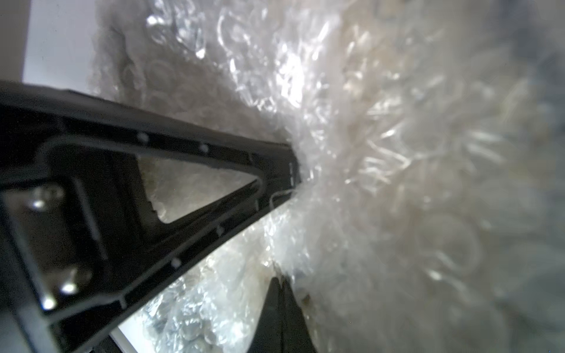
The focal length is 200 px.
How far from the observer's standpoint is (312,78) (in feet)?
0.215

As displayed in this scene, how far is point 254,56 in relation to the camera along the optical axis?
7.3cm

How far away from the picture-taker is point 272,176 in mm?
69

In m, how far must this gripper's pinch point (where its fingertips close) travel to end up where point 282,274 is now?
0.006

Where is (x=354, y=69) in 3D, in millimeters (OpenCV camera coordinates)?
(23, -30, 61)

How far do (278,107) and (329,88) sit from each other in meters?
0.019

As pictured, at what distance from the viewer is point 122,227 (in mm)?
62

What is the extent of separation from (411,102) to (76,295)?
104 mm

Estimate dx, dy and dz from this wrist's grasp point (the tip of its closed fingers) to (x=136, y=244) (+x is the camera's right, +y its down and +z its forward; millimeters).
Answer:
(-49, -29, -29)

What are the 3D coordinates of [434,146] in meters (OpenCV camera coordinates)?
(0.047, -0.008, 0.060)

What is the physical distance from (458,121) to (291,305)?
0.258 ft

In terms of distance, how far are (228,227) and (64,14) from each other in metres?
0.241

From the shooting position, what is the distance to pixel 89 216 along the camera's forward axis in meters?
0.053

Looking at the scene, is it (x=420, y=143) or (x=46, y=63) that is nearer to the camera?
(x=420, y=143)

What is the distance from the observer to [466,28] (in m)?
0.055

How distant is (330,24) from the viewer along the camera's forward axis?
2.40 inches

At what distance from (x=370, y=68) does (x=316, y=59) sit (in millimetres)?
17

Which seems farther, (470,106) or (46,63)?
(46,63)

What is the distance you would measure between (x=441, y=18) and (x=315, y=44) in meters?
0.035

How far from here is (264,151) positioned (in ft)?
0.214

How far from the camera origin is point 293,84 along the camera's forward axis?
0.069 metres

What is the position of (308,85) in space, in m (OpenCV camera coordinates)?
(0.009, -0.028, 0.067)

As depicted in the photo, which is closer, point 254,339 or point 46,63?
point 254,339

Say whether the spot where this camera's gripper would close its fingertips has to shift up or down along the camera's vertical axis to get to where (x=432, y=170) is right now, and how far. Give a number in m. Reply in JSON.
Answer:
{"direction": "up", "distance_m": 0.052}

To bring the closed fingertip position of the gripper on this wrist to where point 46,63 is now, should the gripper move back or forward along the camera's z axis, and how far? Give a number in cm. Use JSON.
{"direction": "forward", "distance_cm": 10.5}
